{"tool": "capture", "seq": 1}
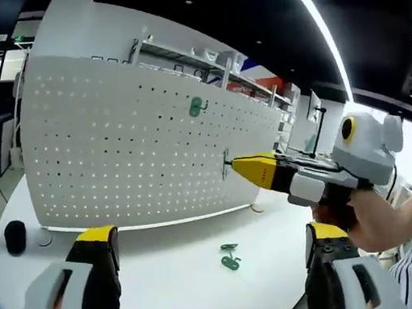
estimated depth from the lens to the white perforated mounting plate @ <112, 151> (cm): 29.6
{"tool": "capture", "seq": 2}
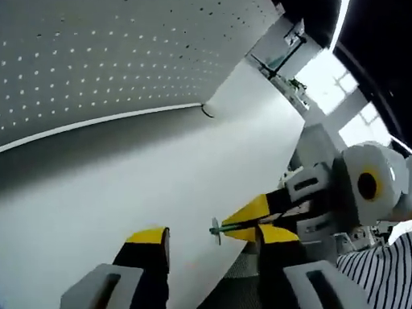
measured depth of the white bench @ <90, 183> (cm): 22.0
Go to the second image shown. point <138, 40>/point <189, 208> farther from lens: point <189, 208>
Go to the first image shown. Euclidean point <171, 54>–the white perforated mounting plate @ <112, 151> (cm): 253.1
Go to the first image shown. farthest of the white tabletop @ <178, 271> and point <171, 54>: point <171, 54>
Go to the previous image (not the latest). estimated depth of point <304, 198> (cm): 13.2
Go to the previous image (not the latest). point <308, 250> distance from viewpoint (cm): 8.1
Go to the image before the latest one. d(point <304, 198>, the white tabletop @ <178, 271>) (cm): 29.7
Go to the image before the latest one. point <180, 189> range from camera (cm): 41.9
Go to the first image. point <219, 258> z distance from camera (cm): 35.0
